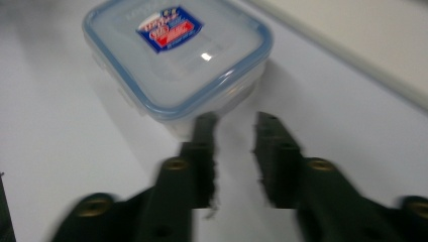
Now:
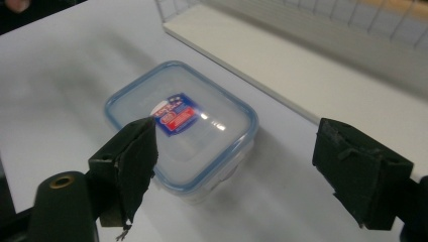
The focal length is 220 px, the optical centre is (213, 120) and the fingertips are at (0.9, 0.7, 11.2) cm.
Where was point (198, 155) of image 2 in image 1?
[191, 75]
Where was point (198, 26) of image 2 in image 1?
out of view
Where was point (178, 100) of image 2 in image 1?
[173, 12]
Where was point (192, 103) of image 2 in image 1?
[190, 16]
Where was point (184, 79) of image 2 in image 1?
out of view
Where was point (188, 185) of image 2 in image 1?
[174, 108]
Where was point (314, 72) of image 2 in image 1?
out of view
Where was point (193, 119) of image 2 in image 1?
[189, 34]
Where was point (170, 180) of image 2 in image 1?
[152, 102]
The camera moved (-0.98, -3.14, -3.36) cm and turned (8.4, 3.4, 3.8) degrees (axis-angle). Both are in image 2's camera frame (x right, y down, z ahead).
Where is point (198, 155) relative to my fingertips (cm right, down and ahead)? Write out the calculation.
In image 1: (191, 75)
Lens distortion: small
Corrected for the turn = (191, 75) rotated by (-8.4, -3.4, -3.8) degrees = (176, 110)
Parallax in y = 110 - 155 = -45 px
Pixels from centre = 110 - 120 = -10 px
Depth = (focal length · move down - pixels from centre · move ahead) / parallax = (220 · (-3.14) - (-10) · (-3.36)) / (-45) = (-690.8 - 33.6) / (-45) = -724.4 / (-45) = 16.1 cm
Right of the camera = (x - centre x) · depth / focal length = (198 - 213) · 16.1 / 220 = -1.1 cm
Down from the camera = (y - centre y) · depth / focal length = (155 - 120) · 16.1 / 220 = 2.6 cm
From the fingertips = (right, down, depth) - fingertips = (-1.1, 2.6, 16.1) - (0.9, 0.7, 11.2) = (-2.0, 1.9, 4.9) cm
Would closing now pinch that exact spot? no
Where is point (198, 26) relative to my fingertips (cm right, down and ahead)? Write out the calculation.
In image 1: out of view, so can't triangulate
Depth ≈ 32.4 cm
Right of the camera = (x - centre x) · depth / focal length = (198 - 213) · 32.4 / 220 = -2.2 cm
Down from the camera = (y - centre y) · depth / focal length = (26 - 120) · 32.4 / 220 = -13.8 cm
From the fingertips = (right, down, depth) - fingertips = (-2.2, -13.8, 32.4) - (0.9, 0.7, 11.2) = (-3.1, -14.5, 21.2) cm
Would closing now pinch that exact spot? no
